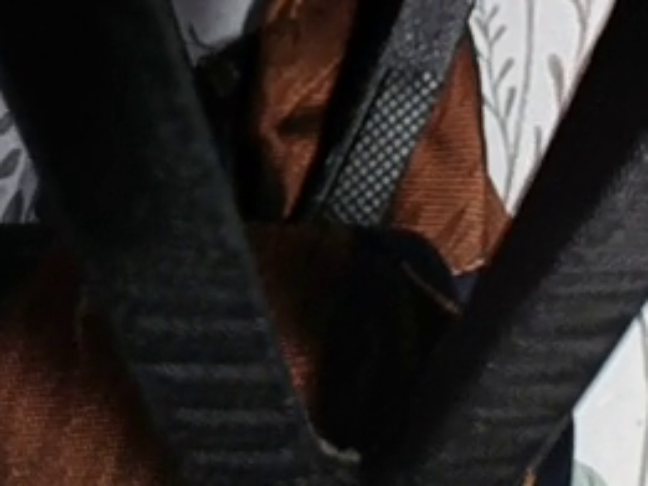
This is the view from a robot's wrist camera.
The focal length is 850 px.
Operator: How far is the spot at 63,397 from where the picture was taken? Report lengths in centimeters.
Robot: 6.7 centimeters
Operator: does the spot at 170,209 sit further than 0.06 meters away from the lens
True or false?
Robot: false
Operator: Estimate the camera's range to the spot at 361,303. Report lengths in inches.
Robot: 2.8 inches
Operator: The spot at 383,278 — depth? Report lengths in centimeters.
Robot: 7.2 centimeters
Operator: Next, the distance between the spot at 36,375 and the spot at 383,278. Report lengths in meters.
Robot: 0.030 meters
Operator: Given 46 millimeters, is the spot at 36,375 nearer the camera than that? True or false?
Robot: false
